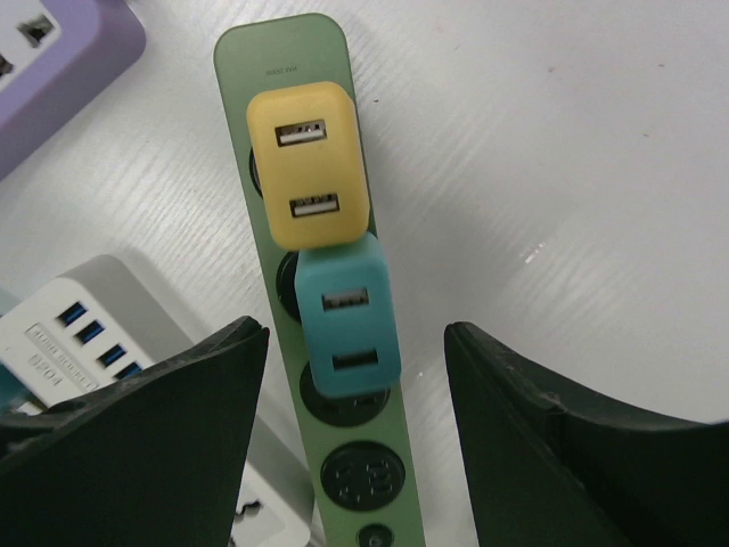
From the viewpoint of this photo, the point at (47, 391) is 17.9 cm away.
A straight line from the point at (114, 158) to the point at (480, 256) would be 16.0 cm long.
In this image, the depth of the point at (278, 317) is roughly 17.4 cm.
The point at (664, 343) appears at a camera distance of 21.3 cm.
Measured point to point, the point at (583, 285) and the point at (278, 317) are 13.8 cm apart.
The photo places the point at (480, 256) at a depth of 19.8 cm.
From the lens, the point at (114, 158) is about 18.3 cm away.
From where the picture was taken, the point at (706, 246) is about 20.0 cm away.
